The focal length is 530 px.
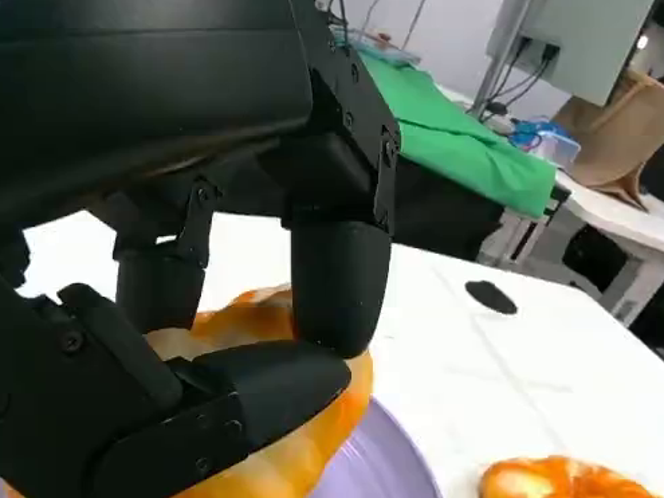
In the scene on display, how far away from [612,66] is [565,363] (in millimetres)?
778

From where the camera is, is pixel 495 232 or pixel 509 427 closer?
pixel 509 427

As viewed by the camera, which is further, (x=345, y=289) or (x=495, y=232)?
(x=495, y=232)

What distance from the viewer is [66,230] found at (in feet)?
1.230

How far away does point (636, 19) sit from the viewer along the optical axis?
97.4cm

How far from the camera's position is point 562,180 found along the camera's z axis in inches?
40.87

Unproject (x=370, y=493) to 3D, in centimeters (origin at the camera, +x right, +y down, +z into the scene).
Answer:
(1.9, 12.0, 25.3)

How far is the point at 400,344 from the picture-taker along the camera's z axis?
0.401m

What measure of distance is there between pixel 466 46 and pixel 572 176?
114.1 centimetres

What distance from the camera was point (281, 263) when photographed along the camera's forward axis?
44.9cm

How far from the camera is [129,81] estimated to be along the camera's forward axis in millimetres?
64

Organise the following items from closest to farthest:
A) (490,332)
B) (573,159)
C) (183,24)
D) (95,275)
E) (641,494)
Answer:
(183,24) → (641,494) → (95,275) → (490,332) → (573,159)

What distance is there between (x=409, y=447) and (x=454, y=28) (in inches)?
79.86

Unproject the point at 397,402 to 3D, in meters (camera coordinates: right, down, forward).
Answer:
(0.042, 0.098, 0.335)

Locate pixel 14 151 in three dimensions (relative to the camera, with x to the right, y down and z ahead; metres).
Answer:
(-0.035, -0.011, 0.057)

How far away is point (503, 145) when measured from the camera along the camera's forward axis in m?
0.809

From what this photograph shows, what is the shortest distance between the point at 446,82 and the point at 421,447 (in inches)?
78.97

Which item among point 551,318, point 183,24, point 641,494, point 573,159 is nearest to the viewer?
point 183,24

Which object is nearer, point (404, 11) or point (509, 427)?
point (509, 427)

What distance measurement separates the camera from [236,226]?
48.3cm

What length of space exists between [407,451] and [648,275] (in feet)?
3.095

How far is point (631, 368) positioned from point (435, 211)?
0.333 meters

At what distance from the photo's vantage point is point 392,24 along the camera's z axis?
6.513 feet
